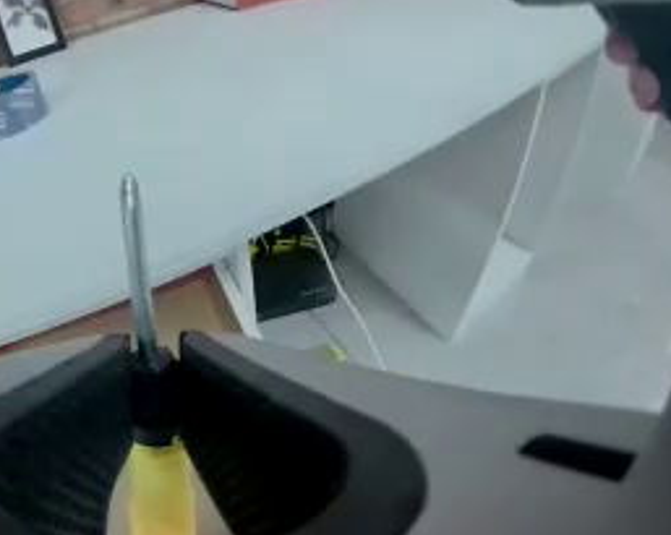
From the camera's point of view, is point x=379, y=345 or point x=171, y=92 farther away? Point x=379, y=345.
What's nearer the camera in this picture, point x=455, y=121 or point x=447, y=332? Point x=455, y=121.
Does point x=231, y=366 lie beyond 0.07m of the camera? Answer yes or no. Yes.
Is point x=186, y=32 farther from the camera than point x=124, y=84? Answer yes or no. Yes.
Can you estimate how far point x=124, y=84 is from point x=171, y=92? 0.073m.
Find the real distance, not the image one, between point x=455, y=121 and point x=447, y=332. 0.756m.
